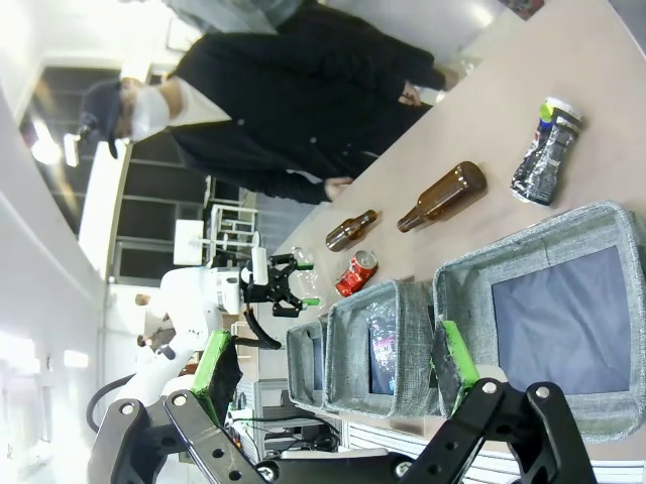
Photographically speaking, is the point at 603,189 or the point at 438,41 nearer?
the point at 603,189

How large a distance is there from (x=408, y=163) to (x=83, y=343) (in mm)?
4346

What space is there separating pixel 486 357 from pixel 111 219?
19.062 feet

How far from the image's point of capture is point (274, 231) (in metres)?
4.716

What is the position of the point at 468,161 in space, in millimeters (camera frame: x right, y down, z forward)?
(215, -128, 505)

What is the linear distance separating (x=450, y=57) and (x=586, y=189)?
1822mm

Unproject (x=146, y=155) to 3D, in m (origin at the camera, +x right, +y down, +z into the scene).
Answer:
(-3.056, -1.607, 5.738)

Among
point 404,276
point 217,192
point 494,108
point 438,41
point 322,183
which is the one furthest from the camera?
point 217,192

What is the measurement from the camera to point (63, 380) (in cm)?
275.9

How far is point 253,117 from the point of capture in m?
0.909

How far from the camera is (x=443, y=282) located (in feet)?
1.585

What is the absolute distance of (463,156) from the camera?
56.0 cm

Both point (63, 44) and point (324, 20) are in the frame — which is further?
point (63, 44)

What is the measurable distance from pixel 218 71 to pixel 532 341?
0.888m

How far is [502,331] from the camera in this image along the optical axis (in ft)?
1.490

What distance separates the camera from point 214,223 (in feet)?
16.911

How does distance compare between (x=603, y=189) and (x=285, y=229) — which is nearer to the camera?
(x=603, y=189)

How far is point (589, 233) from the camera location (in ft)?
1.104

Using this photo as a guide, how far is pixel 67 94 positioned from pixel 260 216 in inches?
142.20

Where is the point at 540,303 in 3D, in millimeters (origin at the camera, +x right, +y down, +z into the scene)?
(270, 68, 401)

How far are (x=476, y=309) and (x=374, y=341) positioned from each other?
0.303 meters

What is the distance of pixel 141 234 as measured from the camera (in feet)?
17.672

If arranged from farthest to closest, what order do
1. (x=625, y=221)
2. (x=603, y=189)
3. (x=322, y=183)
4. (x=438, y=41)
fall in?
(x=438, y=41) > (x=322, y=183) > (x=603, y=189) > (x=625, y=221)
